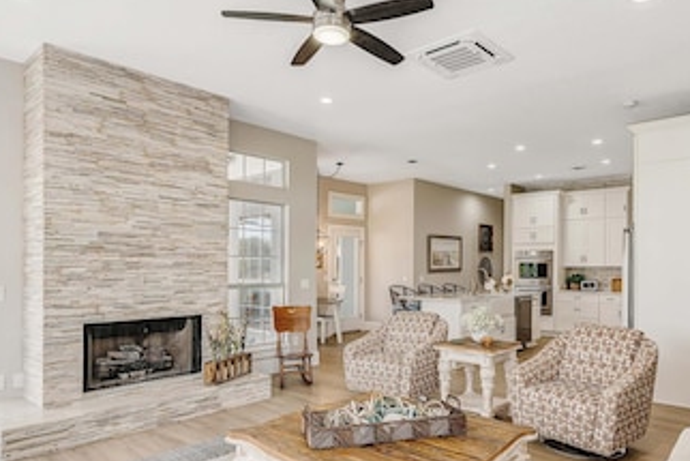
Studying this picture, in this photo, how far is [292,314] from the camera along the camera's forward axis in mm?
5282

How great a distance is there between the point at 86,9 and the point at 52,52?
844 millimetres

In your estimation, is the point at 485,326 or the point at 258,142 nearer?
the point at 485,326

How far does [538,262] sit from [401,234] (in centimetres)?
252

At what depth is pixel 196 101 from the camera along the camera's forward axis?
4748 millimetres

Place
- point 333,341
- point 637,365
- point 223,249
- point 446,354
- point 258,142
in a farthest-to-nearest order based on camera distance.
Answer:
point 333,341
point 258,142
point 223,249
point 446,354
point 637,365

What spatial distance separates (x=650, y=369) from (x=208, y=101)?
14.3 ft

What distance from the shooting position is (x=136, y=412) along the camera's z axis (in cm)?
386

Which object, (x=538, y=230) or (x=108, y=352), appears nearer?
(x=108, y=352)

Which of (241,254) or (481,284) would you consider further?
(481,284)

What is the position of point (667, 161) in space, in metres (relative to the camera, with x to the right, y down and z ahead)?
(3.09, -0.64, 4.39)

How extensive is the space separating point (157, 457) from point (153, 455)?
0.06 m

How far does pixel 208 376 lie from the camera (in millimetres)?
4427

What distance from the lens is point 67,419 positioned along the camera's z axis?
3569 millimetres

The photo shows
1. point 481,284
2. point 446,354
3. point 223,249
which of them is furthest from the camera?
point 481,284

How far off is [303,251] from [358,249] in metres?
3.03

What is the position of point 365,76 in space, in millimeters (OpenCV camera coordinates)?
(206, -1270, 4164)

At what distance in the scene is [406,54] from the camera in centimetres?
366

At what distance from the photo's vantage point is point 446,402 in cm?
254

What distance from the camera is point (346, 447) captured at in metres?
2.17

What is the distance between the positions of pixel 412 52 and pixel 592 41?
49.5 inches

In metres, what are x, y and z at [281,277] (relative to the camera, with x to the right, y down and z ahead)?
(-0.74, 0.62, 5.99)

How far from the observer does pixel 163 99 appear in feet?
14.9
